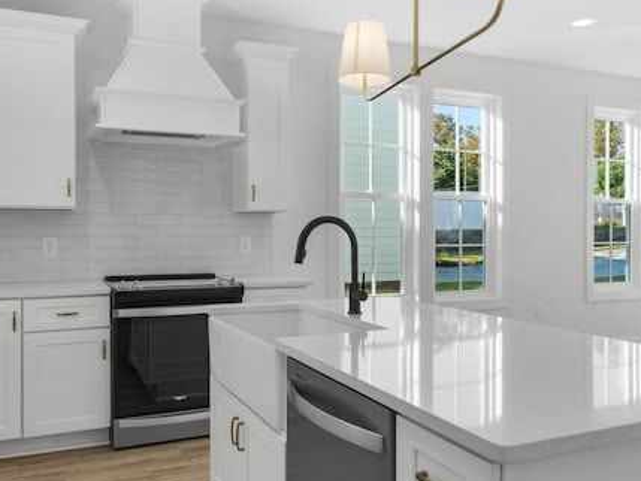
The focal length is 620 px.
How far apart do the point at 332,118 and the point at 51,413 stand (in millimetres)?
2782

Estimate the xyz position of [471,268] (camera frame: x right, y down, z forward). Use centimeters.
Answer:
(132, 24, 547)

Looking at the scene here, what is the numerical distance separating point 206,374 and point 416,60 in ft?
7.43

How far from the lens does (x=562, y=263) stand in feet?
18.9

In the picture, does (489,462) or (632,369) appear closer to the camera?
(489,462)

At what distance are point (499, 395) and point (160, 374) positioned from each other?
8.68 feet

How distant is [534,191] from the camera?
562 centimetres

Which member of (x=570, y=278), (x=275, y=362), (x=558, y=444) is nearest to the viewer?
(x=558, y=444)

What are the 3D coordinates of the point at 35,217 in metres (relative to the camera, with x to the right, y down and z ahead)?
(-1.77, -0.14, 3.82)

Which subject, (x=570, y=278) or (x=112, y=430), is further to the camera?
(x=570, y=278)

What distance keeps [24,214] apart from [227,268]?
52.9 inches

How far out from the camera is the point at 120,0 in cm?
384

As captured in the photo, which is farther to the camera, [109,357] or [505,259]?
[505,259]

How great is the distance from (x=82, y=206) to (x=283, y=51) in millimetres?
1661

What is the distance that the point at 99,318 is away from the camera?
343 centimetres

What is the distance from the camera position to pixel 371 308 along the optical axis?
245cm

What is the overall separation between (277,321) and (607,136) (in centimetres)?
489

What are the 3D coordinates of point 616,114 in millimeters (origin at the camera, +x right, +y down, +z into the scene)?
(2953, -1262, 6222)

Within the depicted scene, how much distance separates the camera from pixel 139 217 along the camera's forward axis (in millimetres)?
4093

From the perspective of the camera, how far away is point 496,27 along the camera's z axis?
182 inches

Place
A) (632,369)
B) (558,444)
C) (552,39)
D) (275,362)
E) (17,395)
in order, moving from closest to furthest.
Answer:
(558,444)
(632,369)
(275,362)
(17,395)
(552,39)

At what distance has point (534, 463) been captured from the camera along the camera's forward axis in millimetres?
991

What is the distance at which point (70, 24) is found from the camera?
3.50m
